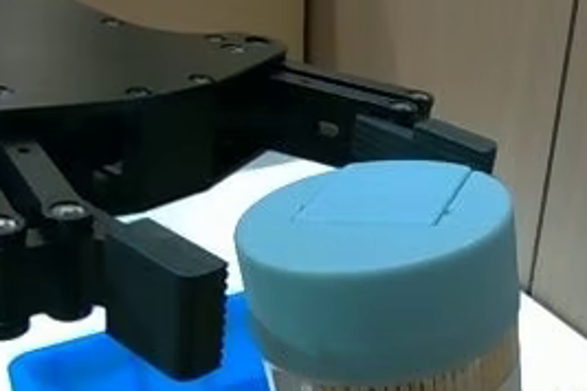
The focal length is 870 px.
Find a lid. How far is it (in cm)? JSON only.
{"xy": [381, 277], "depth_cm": 12.1}
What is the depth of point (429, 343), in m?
0.126
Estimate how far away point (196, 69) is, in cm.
18.7
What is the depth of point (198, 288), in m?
0.124
